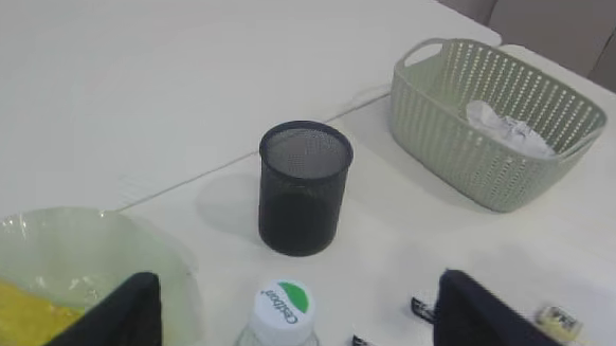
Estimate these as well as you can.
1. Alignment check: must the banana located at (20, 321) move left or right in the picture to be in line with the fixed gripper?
right
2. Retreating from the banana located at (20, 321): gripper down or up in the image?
up
